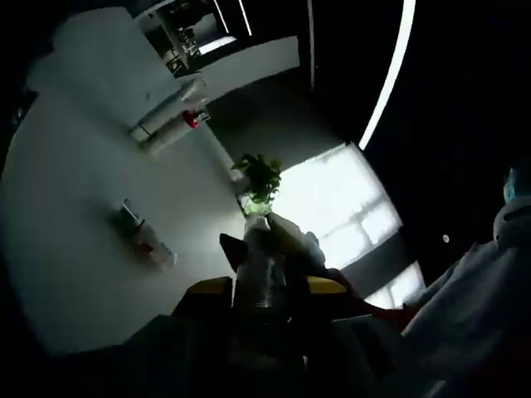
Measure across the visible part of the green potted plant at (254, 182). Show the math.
Real size ≈ 33.6 cm
Edges: (250, 199), (261, 154)
Apparent size = sqrt((261 - 250)^2 + (199 - 154)^2) = 46 px
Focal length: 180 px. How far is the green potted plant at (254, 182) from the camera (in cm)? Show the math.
Distance = focal length * real size / apparent size = 180 * 33.6 / 46 = 131.5 cm
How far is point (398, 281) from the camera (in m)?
2.113
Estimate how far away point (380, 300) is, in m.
2.076
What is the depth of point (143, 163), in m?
0.292
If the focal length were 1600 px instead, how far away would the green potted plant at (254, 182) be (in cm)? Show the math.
Distance = focal length * real size / apparent size = 1600 * 33.6 / 46 = 1168.7 cm
